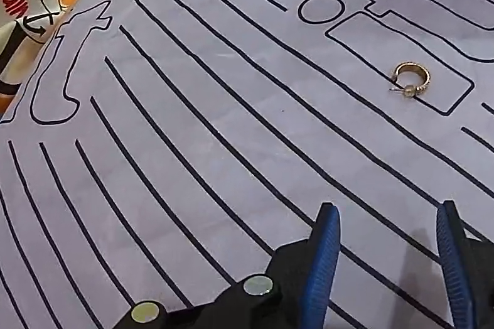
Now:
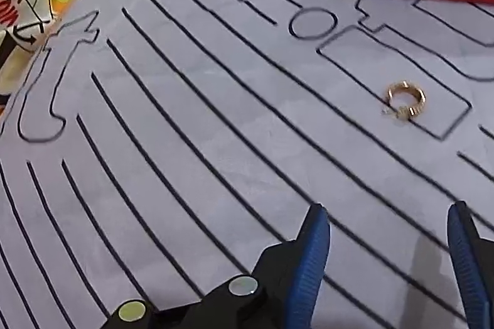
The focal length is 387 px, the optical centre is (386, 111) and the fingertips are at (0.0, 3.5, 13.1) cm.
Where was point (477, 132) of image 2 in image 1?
[480, 109]
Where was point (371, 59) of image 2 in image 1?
[378, 42]
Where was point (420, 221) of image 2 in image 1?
[427, 191]
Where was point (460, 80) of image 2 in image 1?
[463, 61]
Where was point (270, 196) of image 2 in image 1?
[283, 169]
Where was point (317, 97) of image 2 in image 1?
[328, 76]
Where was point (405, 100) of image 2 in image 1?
[411, 79]
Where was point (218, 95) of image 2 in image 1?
[231, 75]
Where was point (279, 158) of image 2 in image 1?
[292, 134]
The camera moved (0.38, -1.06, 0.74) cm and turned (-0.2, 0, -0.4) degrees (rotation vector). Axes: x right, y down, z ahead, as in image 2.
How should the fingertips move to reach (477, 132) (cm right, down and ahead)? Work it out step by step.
In image 1: (480, 109)
Lens distortion: small
Corrected for the turn = (480, 109) rotated by (0.2, 0, 0.4) degrees = (480, 108)
Shift in y = 108 − 132 = -24 px
Pixels from centre = 108 − 111 = -3 px
Depth = (focal length × move down − pixels from centre × move ahead) / shift = (387 × (-1.06) − (-3) × 0.74) / (-24) = (-410.22 − (-2.22)) / (-24) = -408 / (-24) = 17.0 cm
Right of the camera = (x − centre x) × depth / focal length = (477 − 386) × 17.0 / 387 = 4.0 cm
Down from the camera = (y − centre y) × depth / focal length = (132 − 111) × 17.0 / 387 = 0.9 cm
Offset = (right, down, depth) − fingertips = (4.0, 0.9, 17.0) − (0.0, 3.5, 13.1) = (4.0, -2.6, 3.9) cm
If I closed now, would that point be between the fingertips? no
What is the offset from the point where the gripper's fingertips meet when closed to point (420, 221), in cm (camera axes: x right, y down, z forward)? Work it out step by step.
In image 1: (427, 191)
Lens distortion: small
Corrected for the turn = (427, 191) rotated by (0.2, 0, 0.4) degrees = (426, 190)
Shift in y = 190 − 221 = -31 px
Pixels from centre = 190 − 111 = 79 px
Depth = (focal length × move down − pixels from centre × move ahead) / shift = (387 × (-1.06) − 79 × 0.74) / (-31) = (-410.22 − 58.46) / (-31) = -468.68 / (-31) = 15.1 cm
Right of the camera = (x − centre x) × depth / focal length = (420 − 386) × 15.1 / 387 = 1.3 cm
Down from the camera = (y − centre y) × depth / focal length = (221 − 111) × 15.1 / 387 = 4.3 cm
Offset = (right, down, depth) − fingertips = (1.3, 4.3, 15.1) − (0.0, 3.5, 13.1) = (1.3, 0.8, 2.0) cm
If I closed now, would that point be between the fingertips? no
